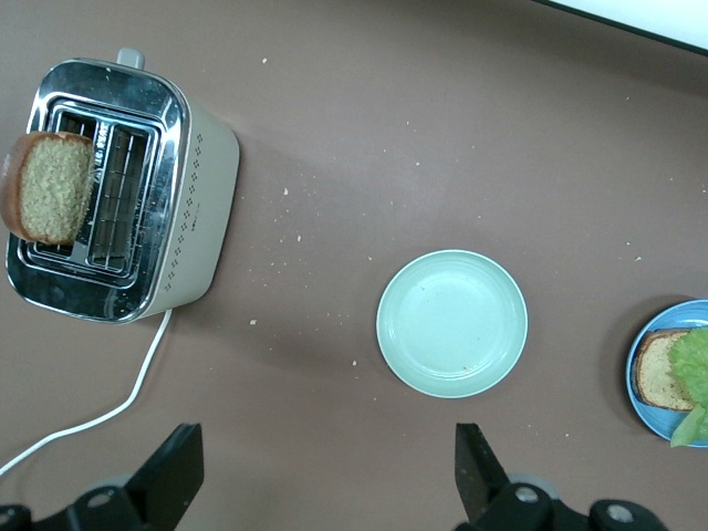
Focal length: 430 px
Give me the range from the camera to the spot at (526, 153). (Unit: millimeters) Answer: Somewhere near 573 millimeters.
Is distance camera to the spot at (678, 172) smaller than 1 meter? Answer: yes
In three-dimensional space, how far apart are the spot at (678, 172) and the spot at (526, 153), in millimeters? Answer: The distance is about 205 millimeters.
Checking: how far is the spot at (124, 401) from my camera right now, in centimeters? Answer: 60.8 centimeters or so.
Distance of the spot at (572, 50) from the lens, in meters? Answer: Maybe 0.563 meters.
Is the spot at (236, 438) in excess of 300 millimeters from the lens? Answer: yes
